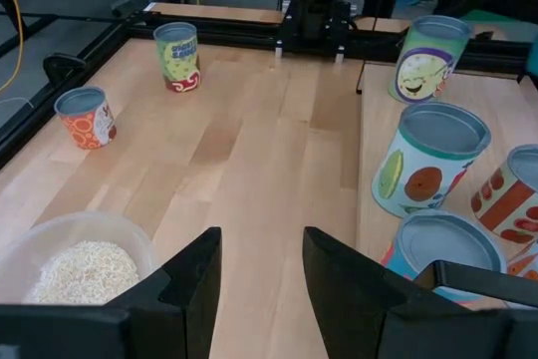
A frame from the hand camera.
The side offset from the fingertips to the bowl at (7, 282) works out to 20.9 centimeters left.
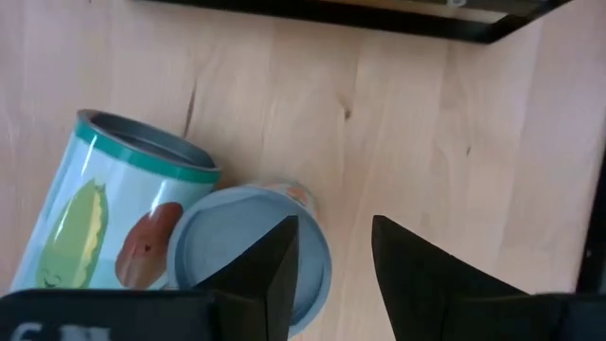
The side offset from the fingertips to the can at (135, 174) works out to 7.4 centimeters left.
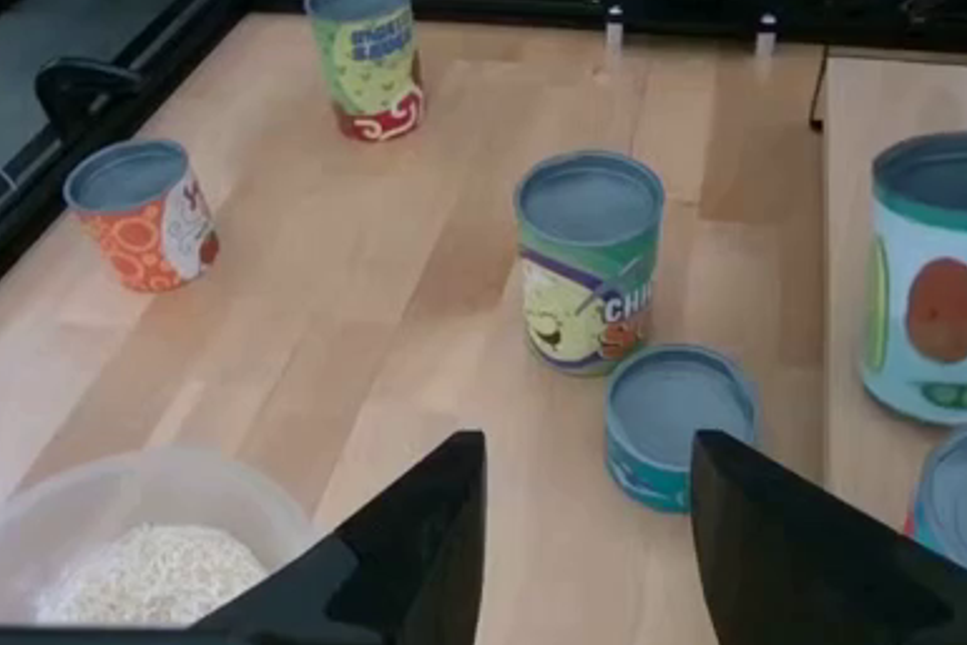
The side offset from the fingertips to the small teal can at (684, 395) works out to 6.3 centimeters right.
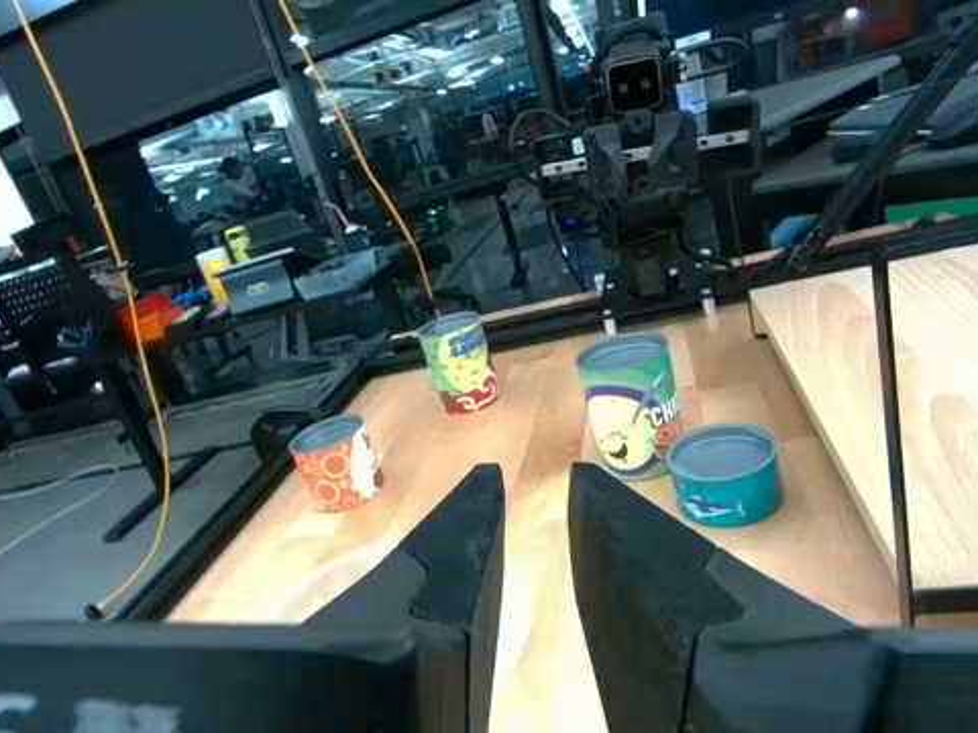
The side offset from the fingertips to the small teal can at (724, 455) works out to 14.4 centimeters right.
